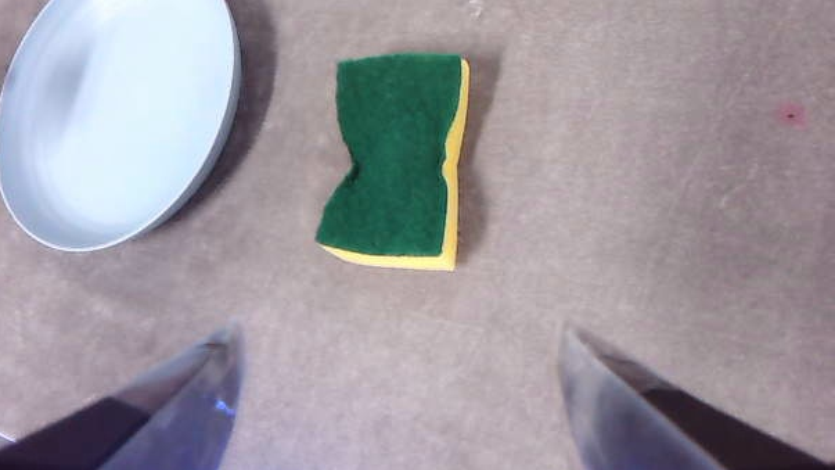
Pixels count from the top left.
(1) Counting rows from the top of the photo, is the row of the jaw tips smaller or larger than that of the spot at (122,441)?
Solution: Smaller.
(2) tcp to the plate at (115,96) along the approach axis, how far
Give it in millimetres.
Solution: 312 mm.
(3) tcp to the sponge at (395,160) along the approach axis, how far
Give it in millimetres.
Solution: 173 mm.
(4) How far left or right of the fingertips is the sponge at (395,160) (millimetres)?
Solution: Left 3 mm.
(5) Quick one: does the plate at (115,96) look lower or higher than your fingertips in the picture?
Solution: Higher.
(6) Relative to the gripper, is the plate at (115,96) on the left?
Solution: Yes.
